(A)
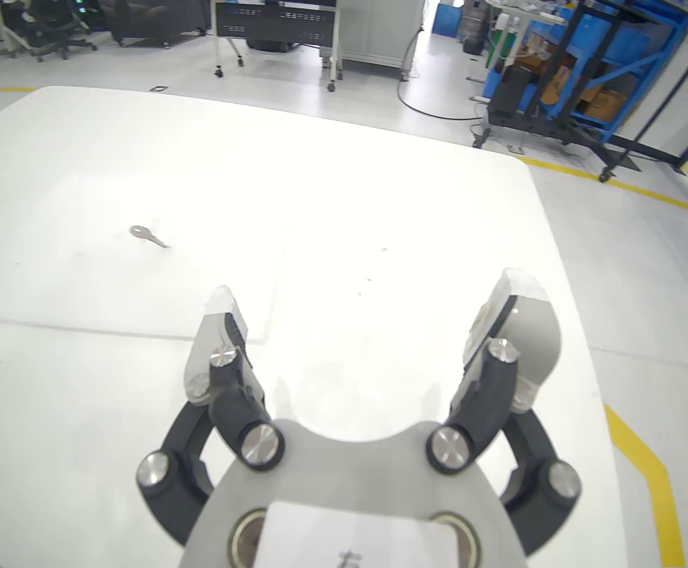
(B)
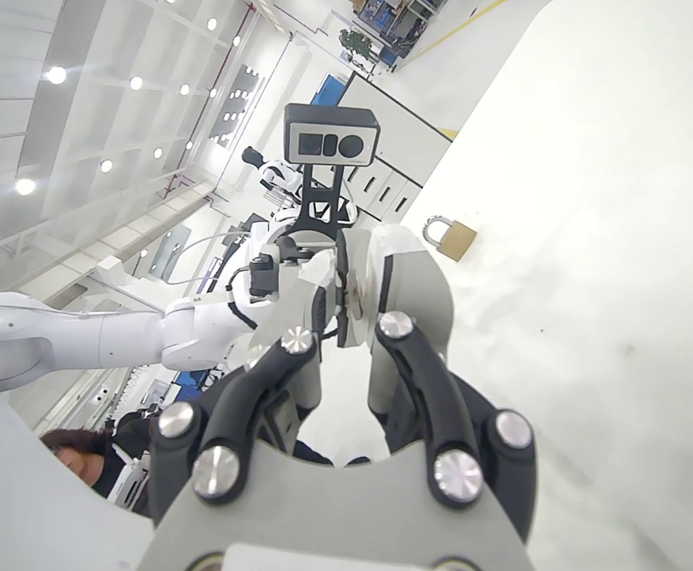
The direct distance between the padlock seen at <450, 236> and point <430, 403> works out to 14.3 inches.
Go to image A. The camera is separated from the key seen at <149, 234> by 9.8 inches.
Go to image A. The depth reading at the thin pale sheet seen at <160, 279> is 9.3 inches.
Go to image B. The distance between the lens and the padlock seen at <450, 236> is 16.0 inches.
